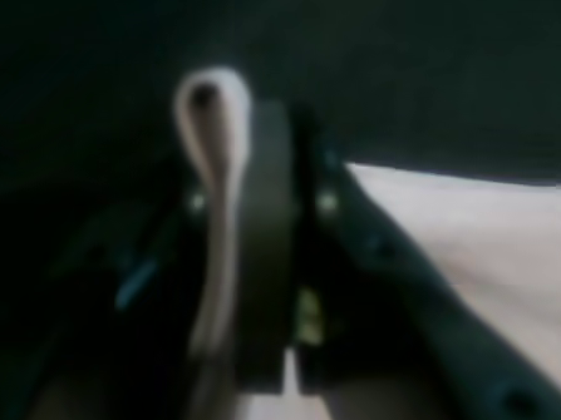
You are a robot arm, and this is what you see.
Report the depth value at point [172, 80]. 170 mm
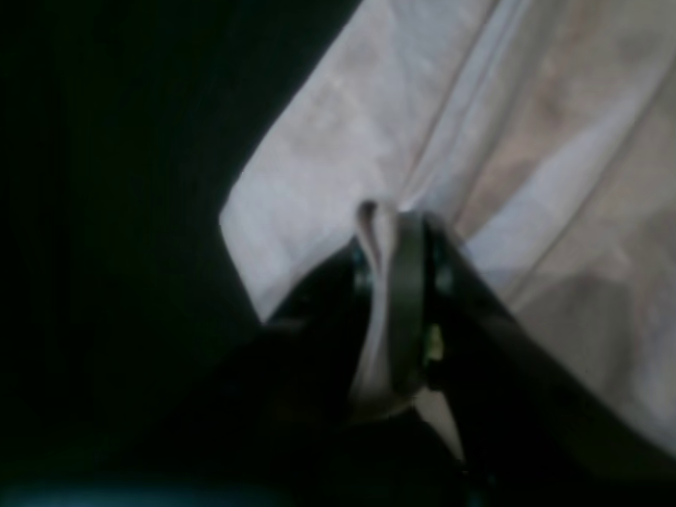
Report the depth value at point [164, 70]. 172 mm
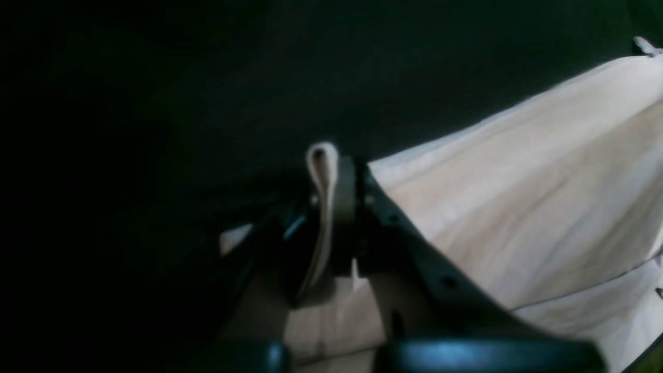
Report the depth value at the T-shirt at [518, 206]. 210 mm
